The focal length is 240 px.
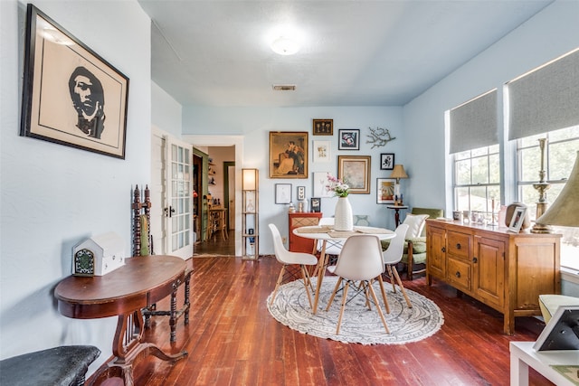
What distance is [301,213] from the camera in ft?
14.8

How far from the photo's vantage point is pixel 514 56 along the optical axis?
8.43 feet

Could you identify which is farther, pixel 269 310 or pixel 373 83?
pixel 373 83

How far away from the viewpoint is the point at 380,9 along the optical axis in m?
2.23

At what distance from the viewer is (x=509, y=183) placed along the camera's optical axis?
2.72 m

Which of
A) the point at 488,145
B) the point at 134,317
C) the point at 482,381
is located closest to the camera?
the point at 482,381

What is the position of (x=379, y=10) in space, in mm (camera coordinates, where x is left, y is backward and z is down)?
(-833, -2244, -1691)

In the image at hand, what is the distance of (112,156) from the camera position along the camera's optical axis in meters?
1.79

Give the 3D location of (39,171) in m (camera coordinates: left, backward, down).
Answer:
(1.29, -1.25, -0.11)

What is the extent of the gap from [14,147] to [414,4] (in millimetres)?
3016

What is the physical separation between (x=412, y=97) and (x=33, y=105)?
4959 millimetres

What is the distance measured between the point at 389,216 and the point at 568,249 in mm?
2734

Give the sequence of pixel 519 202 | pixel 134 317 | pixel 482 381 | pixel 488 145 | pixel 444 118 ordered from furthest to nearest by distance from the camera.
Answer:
1. pixel 444 118
2. pixel 488 145
3. pixel 519 202
4. pixel 134 317
5. pixel 482 381

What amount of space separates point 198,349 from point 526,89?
394cm

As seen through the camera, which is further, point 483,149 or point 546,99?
point 483,149

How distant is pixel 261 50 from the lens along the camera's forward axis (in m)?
2.87

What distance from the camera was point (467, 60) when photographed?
317cm

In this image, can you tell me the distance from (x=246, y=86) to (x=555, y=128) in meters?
3.70

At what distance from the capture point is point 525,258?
2.12 metres

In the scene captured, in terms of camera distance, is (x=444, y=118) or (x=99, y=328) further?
(x=444, y=118)

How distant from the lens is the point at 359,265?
2148 millimetres

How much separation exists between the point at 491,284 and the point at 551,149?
4.63ft

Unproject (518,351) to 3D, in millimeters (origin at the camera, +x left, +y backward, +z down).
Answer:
(-1122, -1187, 774)
